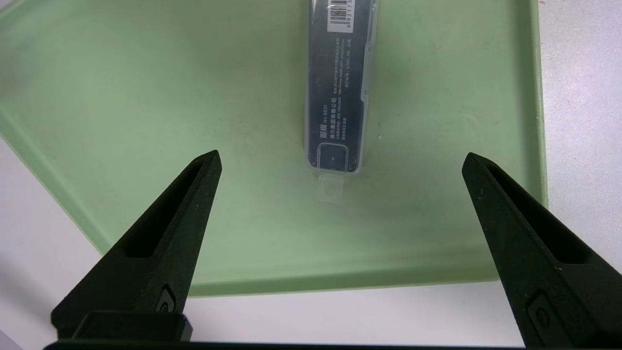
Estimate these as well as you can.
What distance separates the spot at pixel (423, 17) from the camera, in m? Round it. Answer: 0.16 meters.
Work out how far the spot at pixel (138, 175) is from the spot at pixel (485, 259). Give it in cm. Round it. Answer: 28 centimeters.
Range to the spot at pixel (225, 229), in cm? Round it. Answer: 27 centimeters.
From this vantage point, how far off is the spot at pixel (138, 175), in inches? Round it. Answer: 11 inches.
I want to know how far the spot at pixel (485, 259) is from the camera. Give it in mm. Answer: 222 millimeters.
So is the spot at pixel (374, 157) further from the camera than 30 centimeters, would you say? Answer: No.
